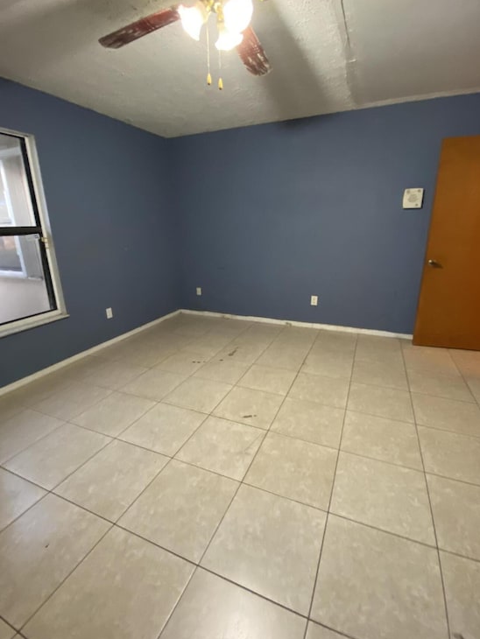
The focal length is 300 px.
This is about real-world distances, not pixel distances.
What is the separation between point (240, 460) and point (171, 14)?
2.17m

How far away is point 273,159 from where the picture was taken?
134 inches

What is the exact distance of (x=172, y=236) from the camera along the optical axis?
13.6 feet

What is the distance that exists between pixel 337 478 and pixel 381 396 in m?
0.94

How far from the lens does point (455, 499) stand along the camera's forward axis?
4.72 ft

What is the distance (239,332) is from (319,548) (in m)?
2.59

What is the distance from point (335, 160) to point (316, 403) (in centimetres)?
257

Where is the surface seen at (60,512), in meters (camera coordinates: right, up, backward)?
(-0.85, -0.91, -1.40)

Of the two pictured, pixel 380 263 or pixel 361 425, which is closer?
pixel 361 425

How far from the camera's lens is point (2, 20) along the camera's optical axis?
1582 millimetres

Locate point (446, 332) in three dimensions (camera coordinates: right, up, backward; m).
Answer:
(2.11, -0.13, -3.05)

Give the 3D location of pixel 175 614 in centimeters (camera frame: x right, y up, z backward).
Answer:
(-22, -102, -103)

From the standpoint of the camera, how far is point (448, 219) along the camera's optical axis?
278 cm

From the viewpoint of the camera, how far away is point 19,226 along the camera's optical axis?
97.8 inches

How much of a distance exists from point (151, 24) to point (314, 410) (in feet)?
7.63

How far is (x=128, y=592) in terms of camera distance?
3.61ft

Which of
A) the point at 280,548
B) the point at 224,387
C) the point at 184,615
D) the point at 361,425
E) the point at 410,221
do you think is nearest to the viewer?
the point at 184,615

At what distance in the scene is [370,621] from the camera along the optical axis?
1.01 meters

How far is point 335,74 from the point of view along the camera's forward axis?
7.37ft

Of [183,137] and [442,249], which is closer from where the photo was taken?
[442,249]

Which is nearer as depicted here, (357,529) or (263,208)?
(357,529)

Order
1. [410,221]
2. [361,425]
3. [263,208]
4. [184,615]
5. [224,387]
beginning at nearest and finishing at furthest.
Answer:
[184,615]
[361,425]
[224,387]
[410,221]
[263,208]

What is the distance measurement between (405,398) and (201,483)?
1627 millimetres
